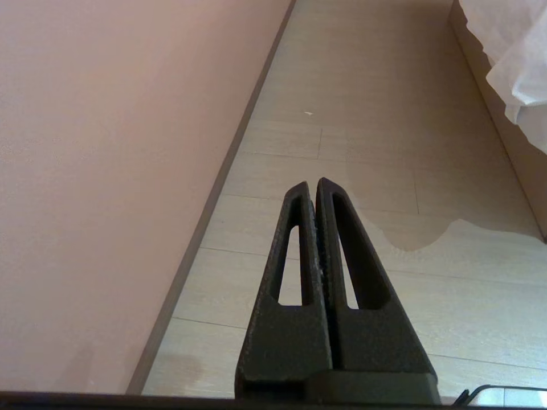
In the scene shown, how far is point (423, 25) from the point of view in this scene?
1894mm

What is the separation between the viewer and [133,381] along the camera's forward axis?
0.67 m

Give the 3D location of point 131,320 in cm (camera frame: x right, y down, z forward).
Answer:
(-24.7, 20.2, 64.6)

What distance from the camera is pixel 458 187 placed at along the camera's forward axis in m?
1.06

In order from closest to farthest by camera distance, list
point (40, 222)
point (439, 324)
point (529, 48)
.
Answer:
point (40, 222) < point (529, 48) < point (439, 324)

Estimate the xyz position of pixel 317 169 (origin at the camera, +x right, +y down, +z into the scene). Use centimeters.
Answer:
(13.4, -10.6, 112.7)

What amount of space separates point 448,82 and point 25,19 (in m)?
1.51

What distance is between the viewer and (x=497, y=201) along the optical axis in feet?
3.35

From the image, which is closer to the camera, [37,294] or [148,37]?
[37,294]

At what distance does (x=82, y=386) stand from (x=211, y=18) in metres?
0.80

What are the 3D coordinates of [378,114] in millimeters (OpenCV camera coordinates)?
(382, -327, 1340)

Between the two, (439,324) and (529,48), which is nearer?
(529,48)

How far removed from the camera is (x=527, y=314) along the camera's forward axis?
788 millimetres

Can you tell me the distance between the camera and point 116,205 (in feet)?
1.86

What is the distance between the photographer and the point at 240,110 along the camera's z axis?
1.21 m

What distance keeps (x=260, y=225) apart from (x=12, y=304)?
0.64m

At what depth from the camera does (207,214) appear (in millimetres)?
986

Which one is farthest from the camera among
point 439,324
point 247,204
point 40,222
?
point 247,204

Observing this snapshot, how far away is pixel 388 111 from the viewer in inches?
53.14

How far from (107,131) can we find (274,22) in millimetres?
1320

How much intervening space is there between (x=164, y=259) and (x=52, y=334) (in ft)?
1.02

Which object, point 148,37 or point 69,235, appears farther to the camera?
point 148,37

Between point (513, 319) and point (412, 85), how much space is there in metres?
1.01
